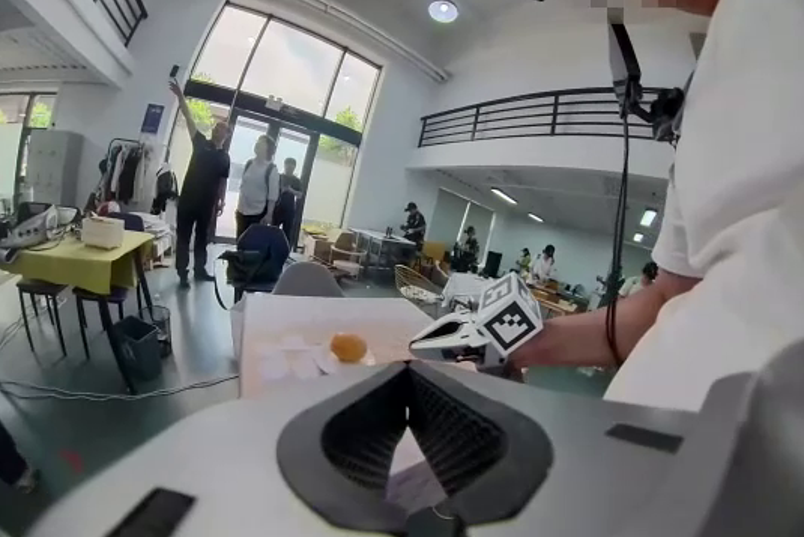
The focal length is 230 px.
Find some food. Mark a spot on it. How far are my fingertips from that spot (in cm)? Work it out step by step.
Where the fingertips would meet: at (424, 356), depth ≈ 11.0 cm
Food: at (347, 348), depth ≈ 53.0 cm
Forward = object depth - fingertip depth = 53.0 - 11.0 = 42.0 cm
Right of the fingertips ≈ -15.9 cm
Down from the fingertips ≈ 18.6 cm
Straight-line distance = √(forward² + right² + down²) = √(42.0² + (-15.9)² + 18.6²) = 48.6 cm
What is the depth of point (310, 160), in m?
4.042
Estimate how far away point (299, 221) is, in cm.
426.5
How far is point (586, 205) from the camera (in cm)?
405.2
